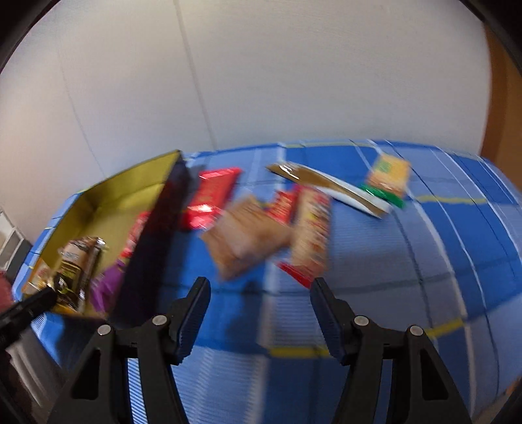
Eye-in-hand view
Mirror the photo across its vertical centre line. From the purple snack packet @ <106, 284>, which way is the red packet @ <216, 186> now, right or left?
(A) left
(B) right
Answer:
(A)
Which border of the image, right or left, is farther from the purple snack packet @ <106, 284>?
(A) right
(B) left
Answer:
(A)
